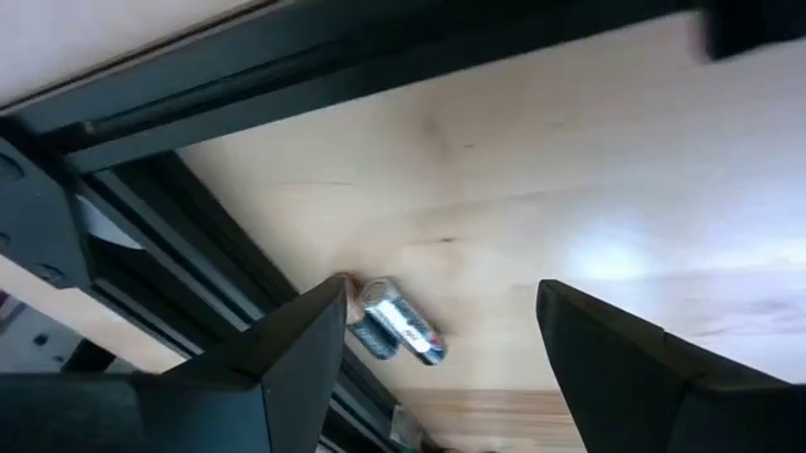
For this frame, decide whether the end effector is aligned with the battery at [387, 306] to within 1 cm.
nope

Given the gripper's current pointing direction, how far ahead of the fingertips is the battery at [387, 306]? Answer in centimeters.
4

